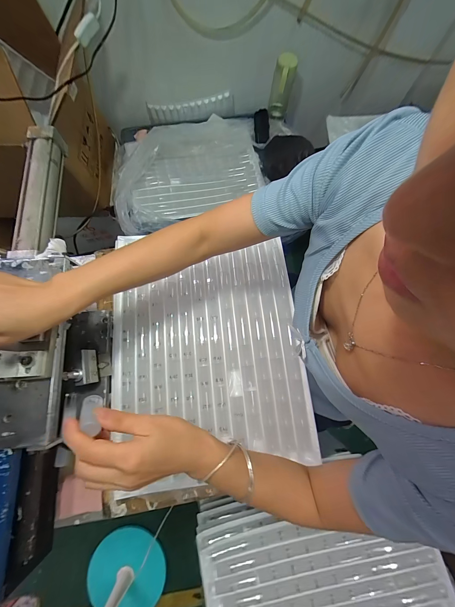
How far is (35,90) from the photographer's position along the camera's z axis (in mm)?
781

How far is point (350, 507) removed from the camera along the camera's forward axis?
0.854 ft

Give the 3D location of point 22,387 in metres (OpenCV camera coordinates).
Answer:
(-0.265, 0.109, 0.306)

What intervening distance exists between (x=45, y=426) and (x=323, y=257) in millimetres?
389

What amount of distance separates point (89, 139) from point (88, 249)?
482 millimetres

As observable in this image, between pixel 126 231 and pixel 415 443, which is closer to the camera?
pixel 415 443

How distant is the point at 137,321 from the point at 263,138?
0.869 metres

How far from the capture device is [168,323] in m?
0.447

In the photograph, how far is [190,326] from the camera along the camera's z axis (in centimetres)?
44.6

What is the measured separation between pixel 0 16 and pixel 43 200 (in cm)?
64.8

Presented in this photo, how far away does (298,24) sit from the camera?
2.407ft

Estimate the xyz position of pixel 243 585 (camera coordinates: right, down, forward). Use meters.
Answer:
(0.031, 0.537, 0.451)

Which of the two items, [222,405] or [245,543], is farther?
[245,543]

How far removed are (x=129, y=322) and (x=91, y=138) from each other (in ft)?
2.359

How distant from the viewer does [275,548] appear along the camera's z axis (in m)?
0.469

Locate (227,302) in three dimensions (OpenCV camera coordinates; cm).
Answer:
(0.0, -0.3, 45.4)

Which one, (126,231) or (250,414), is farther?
(126,231)

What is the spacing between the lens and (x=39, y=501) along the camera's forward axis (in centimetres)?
33.9

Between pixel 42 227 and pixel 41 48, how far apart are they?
71.6cm

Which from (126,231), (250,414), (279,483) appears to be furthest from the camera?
(126,231)

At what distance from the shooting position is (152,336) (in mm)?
440

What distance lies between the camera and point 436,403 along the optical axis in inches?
6.70

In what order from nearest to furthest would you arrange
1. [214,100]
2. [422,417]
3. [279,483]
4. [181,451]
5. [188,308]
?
[422,417] → [181,451] → [279,483] → [188,308] → [214,100]
